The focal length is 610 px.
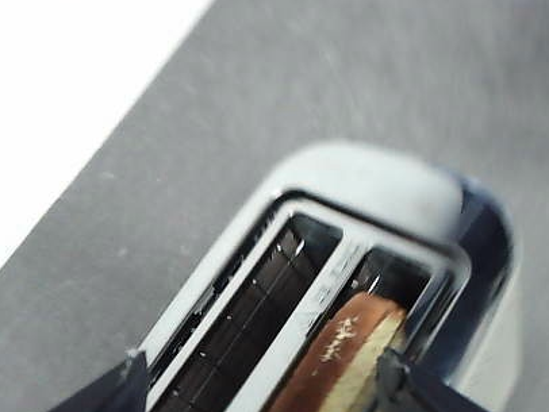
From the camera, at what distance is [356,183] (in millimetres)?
341

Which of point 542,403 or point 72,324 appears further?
point 72,324

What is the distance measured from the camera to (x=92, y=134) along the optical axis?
711mm

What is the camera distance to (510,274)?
29.5 centimetres

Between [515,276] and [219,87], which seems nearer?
[515,276]

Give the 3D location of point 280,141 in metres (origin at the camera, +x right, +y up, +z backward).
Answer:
(0.006, 0.065, -0.624)

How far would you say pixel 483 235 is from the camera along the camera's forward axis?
0.302m

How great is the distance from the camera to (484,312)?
0.938ft

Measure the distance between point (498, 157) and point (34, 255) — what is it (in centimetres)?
47.9

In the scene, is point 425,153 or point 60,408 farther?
point 425,153

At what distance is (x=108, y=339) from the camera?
570 millimetres

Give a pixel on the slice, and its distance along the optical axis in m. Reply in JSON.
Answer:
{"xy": [329, 400], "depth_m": 0.237}

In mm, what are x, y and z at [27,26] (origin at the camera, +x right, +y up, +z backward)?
(-241, 175, -611)

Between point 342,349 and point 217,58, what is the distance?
54.3 cm

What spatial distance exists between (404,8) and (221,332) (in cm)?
45.6

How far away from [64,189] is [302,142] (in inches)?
11.28

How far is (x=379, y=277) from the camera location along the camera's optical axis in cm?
31.4

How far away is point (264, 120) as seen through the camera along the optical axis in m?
0.647
